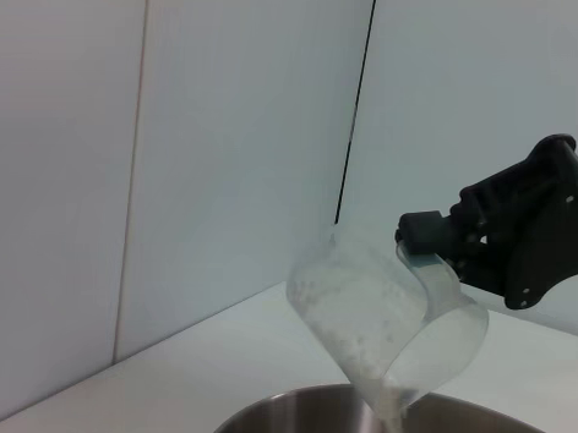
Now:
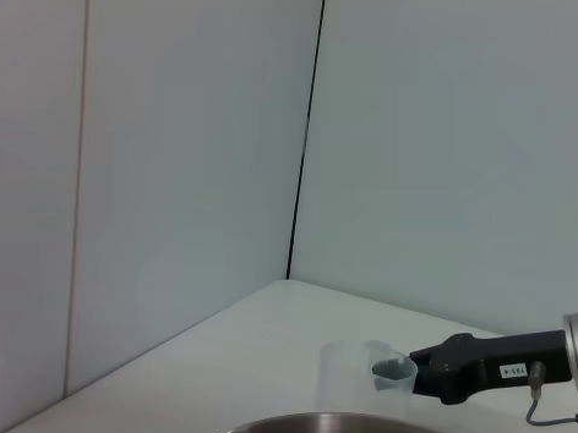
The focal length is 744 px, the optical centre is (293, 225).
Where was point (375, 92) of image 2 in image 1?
[428, 80]
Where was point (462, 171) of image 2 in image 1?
[513, 163]
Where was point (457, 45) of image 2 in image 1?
[514, 35]
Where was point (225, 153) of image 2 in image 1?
[278, 135]
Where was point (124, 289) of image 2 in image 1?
[175, 261]
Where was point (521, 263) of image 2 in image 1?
hidden
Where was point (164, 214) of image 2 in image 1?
[217, 191]
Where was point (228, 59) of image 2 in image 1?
[285, 41]
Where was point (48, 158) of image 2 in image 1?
[111, 129]
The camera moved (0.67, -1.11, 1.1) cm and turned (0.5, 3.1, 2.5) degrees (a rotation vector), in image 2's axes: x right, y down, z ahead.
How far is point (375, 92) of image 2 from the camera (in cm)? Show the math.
Same point in image 1: (428, 80)
Lens distortion: small
Corrected for the turn = (428, 80) rotated by (-0.5, -3.1, -2.5) degrees = (380, 83)
Shift in y = 83 - 92 = -9 px, too small to triangulate
Estimated depth ≈ 85.6 cm
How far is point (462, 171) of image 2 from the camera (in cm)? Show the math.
Same point in image 1: (513, 163)
Lens distortion: small
Corrected for the turn = (513, 163) rotated by (-0.5, -3.1, -2.5) degrees = (467, 162)
Shift in y = 162 - 171 = -9 px, too small to triangulate
Estimated depth ≈ 83.2 cm
